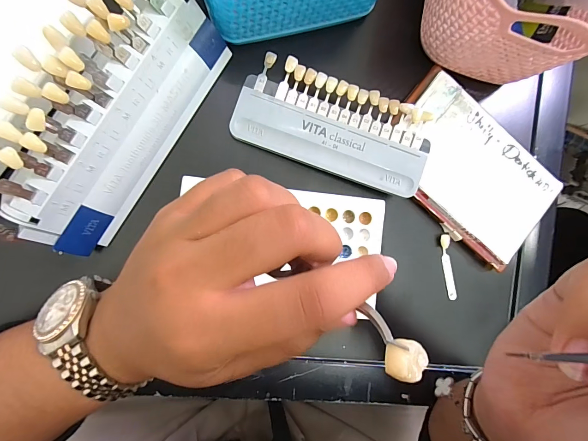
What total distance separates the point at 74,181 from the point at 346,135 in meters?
0.18

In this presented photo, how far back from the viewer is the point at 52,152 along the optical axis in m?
0.17

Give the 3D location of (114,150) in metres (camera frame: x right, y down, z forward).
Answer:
(-0.111, -0.044, 0.194)

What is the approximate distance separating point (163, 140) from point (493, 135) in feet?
0.84

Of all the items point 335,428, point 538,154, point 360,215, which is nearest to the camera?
point 360,215

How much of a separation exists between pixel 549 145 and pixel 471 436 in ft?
0.84

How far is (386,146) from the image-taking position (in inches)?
9.25

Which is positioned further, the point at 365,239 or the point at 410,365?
the point at 365,239

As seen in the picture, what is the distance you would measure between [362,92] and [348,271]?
17.8 cm

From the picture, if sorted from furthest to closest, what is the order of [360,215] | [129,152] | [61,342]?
[360,215], [129,152], [61,342]

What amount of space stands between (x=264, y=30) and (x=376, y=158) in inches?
4.82

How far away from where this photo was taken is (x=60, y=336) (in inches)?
5.45

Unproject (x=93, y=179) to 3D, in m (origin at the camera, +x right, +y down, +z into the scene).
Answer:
(-0.123, -0.025, 0.191)

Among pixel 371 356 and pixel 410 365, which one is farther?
pixel 371 356

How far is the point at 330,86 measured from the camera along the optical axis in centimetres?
23.2

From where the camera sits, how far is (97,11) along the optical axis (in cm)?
16.0

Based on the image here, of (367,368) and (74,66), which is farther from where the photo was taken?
(367,368)

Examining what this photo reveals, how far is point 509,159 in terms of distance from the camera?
257mm

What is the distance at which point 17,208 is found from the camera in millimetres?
171

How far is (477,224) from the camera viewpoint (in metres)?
0.25

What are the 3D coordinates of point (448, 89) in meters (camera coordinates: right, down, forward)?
(0.123, -0.104, 0.248)

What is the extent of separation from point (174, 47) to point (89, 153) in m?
0.08

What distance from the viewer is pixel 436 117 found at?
245 mm
